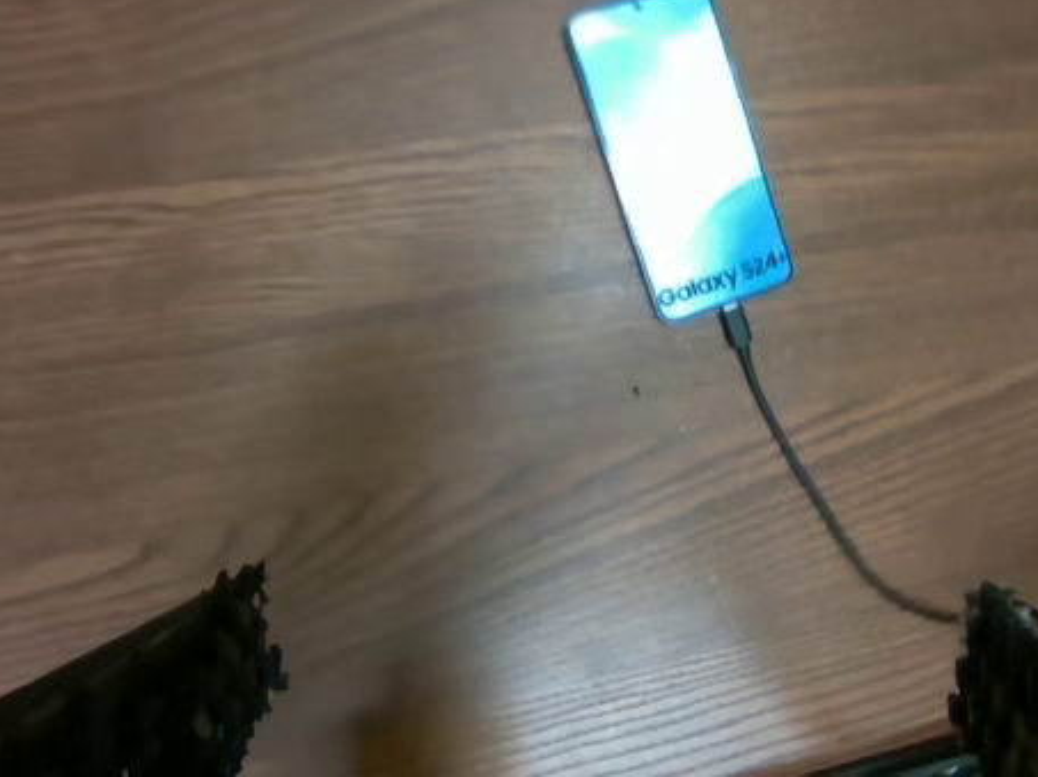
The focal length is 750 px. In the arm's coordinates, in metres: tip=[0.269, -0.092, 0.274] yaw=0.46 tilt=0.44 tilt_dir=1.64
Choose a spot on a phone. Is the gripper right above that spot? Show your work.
Phone: at (649, 51)
Spot straight below the gripper: (520, 401)
Error right in the picture ≈ 0.062 m
Error up in the picture ≈ 0.173 m
Picture right, in the arm's axes = (cos(yaw), sin(yaw)) = (cos(0.46), sin(0.46)) = (0.896, 0.444)
Picture up, in the arm's axes = (-sin(yaw), cos(yaw)) = (-0.444, 0.896)
Move = error right · picture right + error up · picture up = 0.062 · (0.896, 0.444) + 0.173 · (-0.444, 0.896) = (-0.021, 0.183) m
Target = tip + move = (0.269, -0.092) + (-0.021, 0.183) = (0.248, 0.091) m
Distance to move = √((-0.021)² + 0.183²) = 0.184 m
Lined up (within 0.02 m)? 0.184 ≥ 0.02, so no
